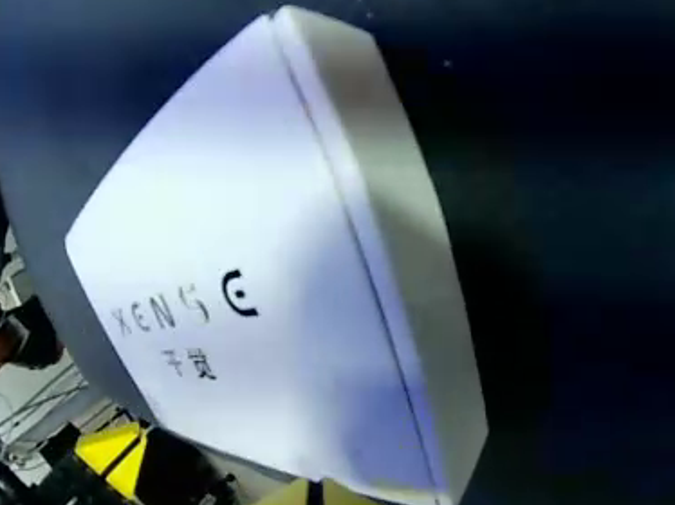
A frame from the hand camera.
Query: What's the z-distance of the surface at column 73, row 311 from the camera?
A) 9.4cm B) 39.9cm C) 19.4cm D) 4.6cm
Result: B
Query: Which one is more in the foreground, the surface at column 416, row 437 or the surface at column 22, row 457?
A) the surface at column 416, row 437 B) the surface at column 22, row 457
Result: A
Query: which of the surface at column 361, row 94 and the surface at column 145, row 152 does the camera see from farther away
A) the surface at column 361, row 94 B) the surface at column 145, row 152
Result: B
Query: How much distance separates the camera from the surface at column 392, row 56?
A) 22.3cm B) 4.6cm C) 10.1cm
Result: C
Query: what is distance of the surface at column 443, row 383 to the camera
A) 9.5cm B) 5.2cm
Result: A
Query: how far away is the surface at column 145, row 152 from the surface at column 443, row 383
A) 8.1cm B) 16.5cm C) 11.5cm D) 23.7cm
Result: C
